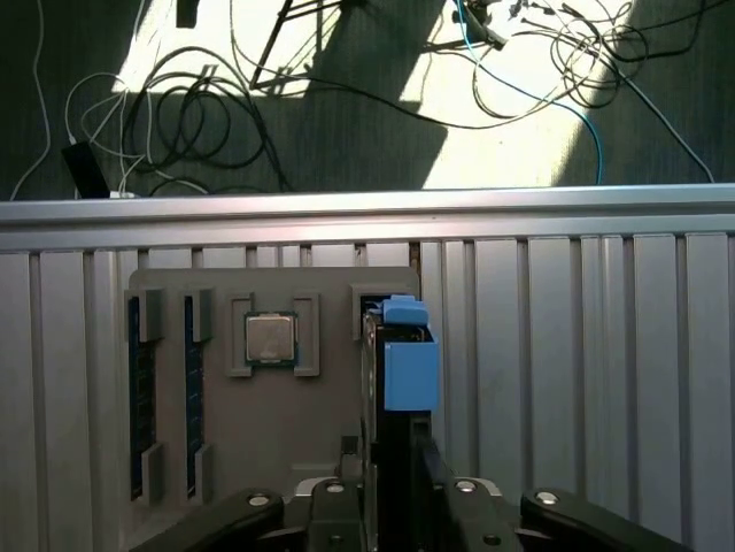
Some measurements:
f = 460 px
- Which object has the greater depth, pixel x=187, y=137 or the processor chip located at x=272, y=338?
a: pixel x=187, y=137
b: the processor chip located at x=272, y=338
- a
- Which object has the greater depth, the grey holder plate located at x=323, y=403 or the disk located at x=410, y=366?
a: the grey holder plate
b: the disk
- a
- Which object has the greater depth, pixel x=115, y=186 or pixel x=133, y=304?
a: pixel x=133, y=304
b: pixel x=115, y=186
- b
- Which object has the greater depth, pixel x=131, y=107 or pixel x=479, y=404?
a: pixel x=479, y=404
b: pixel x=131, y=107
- b
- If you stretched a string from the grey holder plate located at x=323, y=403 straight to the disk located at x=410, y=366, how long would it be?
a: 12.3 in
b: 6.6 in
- b
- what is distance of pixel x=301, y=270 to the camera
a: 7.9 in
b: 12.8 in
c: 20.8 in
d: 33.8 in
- b
